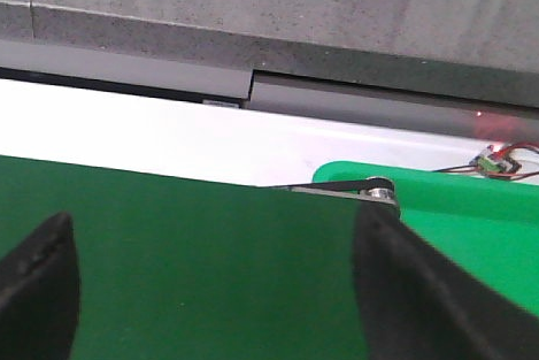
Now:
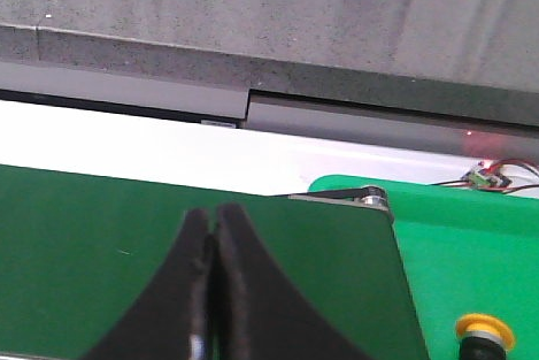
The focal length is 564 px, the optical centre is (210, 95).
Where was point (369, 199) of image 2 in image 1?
[376, 192]
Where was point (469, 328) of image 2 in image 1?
hidden
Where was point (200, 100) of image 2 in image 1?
[202, 79]
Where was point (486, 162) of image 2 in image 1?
[496, 146]
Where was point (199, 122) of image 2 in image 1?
[201, 102]
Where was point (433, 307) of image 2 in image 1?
hidden
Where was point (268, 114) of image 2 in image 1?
[273, 94]
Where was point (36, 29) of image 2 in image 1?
[30, 5]
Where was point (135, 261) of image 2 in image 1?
[133, 262]
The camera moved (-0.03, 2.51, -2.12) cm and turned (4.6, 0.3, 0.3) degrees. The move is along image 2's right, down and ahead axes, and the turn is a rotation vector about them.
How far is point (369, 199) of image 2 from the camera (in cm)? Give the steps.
Same point in image 1: (376, 192)
Lens distortion: small
Corrected for the turn = (376, 192) rotated by (-4.6, -0.3, -0.3) degrees = (376, 238)
Shift in y = 238 − 199 = 39 px
Pixels from centre = 238 − 95 = 143 px
Depth = (focal length × move down − pixels from centre × move ahead) / shift = (564 × 2.51 − 143 × (-2.12)) / 39 = (1415.64 − (-303.16)) / 39 = 1718.8 / 39 = 44.1 cm
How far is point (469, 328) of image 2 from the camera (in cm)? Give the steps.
Same point in image 1: hidden, so can't triangulate
Depth ≈ 39.9 cm
